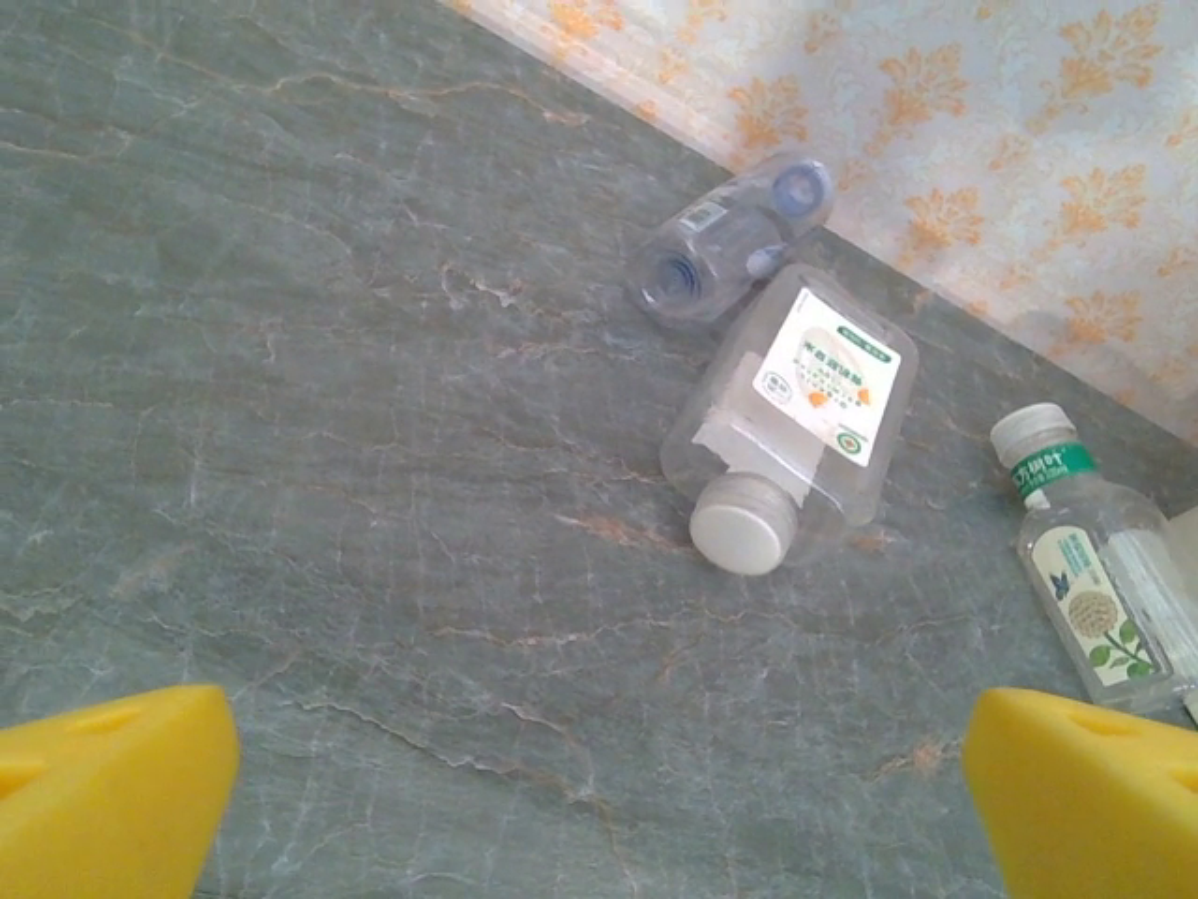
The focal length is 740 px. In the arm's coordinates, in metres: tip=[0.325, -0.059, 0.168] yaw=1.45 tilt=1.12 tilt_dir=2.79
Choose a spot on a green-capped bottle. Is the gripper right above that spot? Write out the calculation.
Green-capped bottle: pixel (1109, 581)
Where the gripper would land: (370, 859)
Gap right in the image ≈ 0.318 m
Gap up in the image ≈ 0.127 m
Image right, in the arm's axes = (cos(yaw), sin(yaw)) = (cos(1.45), sin(1.45)) = (0.121, 0.993)
Image up, in the arm's axes = (-sin(yaw), cos(yaw)) = (-0.993, 0.121)
Move = gap right × image right + gap up × image up = 0.318 × (0.121, 0.993) + 0.127 × (-0.993, 0.121) = (-0.088, 0.331) m
Target = tip + move = (0.325, -0.059) + (-0.088, 0.331) = (0.237, 0.272) m
Length of the move = √((-0.088)² + 0.331²) = 0.342 m
Lined up (within 0.02 m)? 0.342 ≥ 0.02, so no
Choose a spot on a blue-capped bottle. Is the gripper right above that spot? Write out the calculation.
Blue-capped bottle: pixel (734, 238)
Where the gripper would land: (370, 859)
Gap right in the image ≈ 0.119 m
Gap up in the image ≈ 0.268 m
Image right, in the arm's axes = (cos(yaw), sin(yaw)) = (cos(1.45), sin(1.45)) = (0.121, 0.993)
Image up, in the arm's axes = (-sin(yaw), cos(yaw)) = (-0.993, 0.121)
Move = gap right × image right + gap up × image up = 0.119 × (0.121, 0.993) + 0.268 × (-0.993, 0.121) = (-0.252, 0.151) m
Target = tip + move = (0.325, -0.059) + (-0.252, 0.151) = (0.073, 0.092) m
Length of the move = √((-0.252)² + 0.151²) = 0.294 m
Lined up (within 0.02 m)? 0.294 ≥ 0.02, so no
